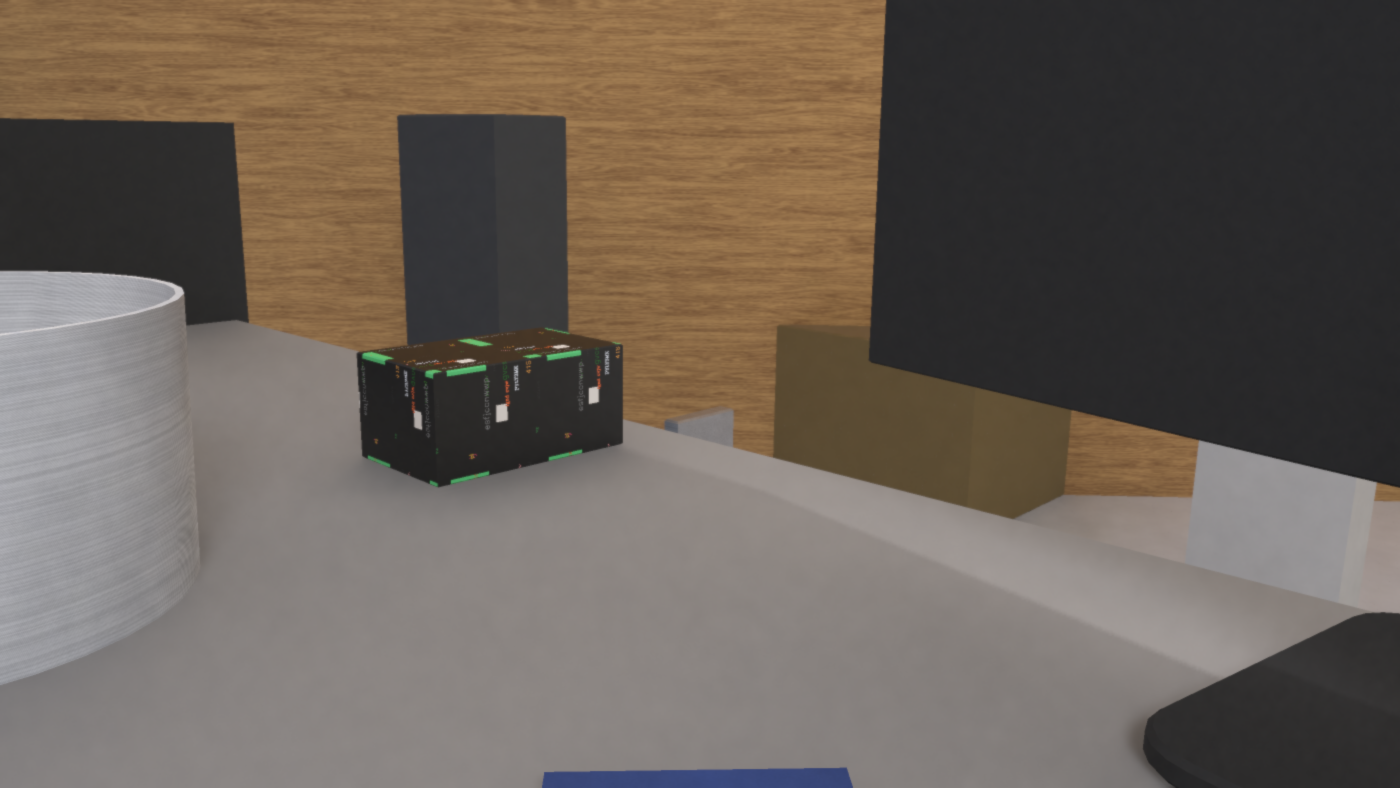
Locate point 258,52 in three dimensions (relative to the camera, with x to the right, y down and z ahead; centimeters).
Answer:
(-112.2, -86.8, 287.0)

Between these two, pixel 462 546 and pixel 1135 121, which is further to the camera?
pixel 462 546

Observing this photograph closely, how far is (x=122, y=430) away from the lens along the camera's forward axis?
395mm

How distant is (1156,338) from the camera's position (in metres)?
0.40

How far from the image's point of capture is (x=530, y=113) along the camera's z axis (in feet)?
9.48

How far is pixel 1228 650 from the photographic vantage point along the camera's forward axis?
40.8 centimetres

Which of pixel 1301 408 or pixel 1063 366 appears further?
pixel 1063 366

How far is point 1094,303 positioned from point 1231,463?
109.3cm

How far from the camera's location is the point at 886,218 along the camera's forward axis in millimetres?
494

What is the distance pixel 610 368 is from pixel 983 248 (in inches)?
10.32

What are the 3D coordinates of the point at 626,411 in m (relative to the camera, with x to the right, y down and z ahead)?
(-0.199, 0.047, 3.058)

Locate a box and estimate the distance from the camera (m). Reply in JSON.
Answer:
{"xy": [489, 403], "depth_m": 0.595}

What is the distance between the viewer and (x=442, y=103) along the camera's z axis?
9.475ft

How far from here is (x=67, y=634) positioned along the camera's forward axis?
1.261 feet

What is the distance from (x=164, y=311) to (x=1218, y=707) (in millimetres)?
384

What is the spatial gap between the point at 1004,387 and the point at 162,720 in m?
0.32

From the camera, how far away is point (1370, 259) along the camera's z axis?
0.34 metres

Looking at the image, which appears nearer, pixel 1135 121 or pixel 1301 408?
pixel 1301 408
